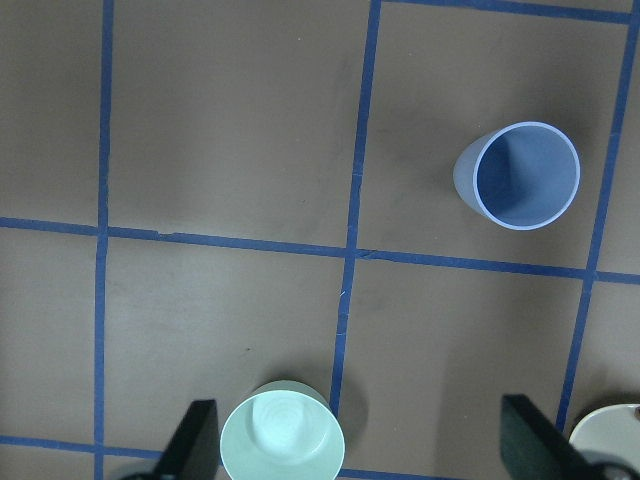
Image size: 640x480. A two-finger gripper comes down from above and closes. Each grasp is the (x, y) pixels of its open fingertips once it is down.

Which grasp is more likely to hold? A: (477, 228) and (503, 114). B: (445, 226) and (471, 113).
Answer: A

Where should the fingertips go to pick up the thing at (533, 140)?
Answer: [[503, 232], [519, 117]]

